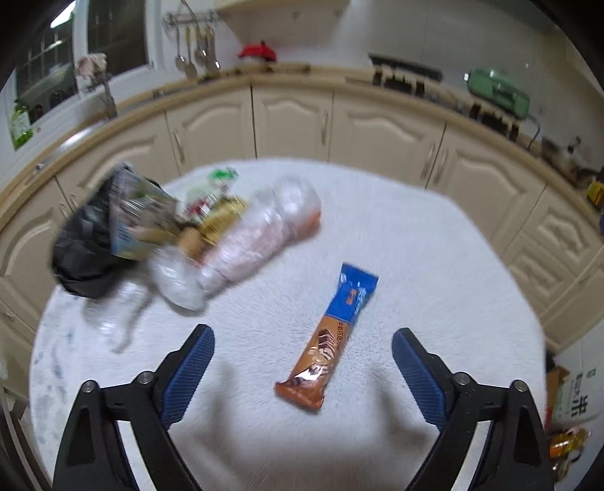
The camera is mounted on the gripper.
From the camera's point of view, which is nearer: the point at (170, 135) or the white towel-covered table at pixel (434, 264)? The white towel-covered table at pixel (434, 264)
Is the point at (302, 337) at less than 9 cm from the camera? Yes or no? No
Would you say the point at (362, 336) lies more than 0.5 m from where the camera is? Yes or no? No
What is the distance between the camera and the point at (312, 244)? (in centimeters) 26.8 cm
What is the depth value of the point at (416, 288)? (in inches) 9.1 in
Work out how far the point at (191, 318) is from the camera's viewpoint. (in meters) 0.203 m
